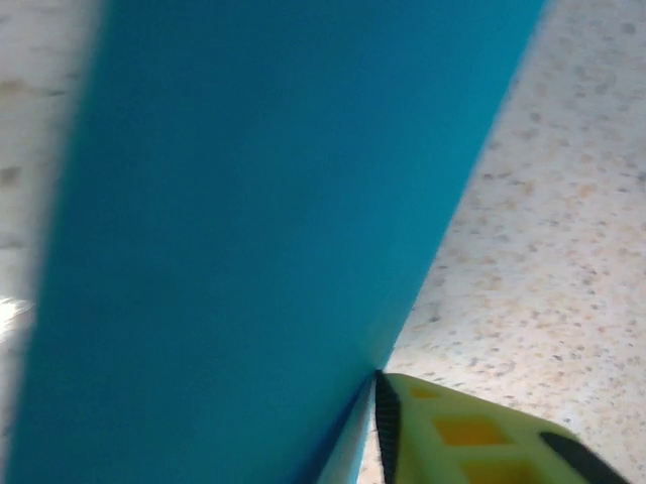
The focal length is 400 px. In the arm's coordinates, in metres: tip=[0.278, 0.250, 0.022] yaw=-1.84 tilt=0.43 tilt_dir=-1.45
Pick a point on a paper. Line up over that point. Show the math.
Paper: pixel (252, 222)
Spot straight below the gripper: (313, 367)
Error right in the image ≈ -0.013 m
Error up in the image ≈ 0.041 m
Image right, in the arm's axes = (cos(yaw), sin(yaw)) = (cos(-1.84), sin(-1.84)) = (-0.266, -0.964)
Image up, in the arm's axes = (-sin(yaw), cos(yaw)) = (0.964, -0.266)
Move = error right · image right + error up · image up = -0.013 · (-0.266, -0.964) + 0.041 · (0.964, -0.266) = (0.043, 0.002) m
Goal = tip + move = (0.278, 0.250) + (0.043, 0.002) = (0.321, 0.252) m
Length of the move = √(0.043² + 0.002²) = 0.043 m
Already lined up (within 0.02 m)? 0.043 ≥ 0.02, so no
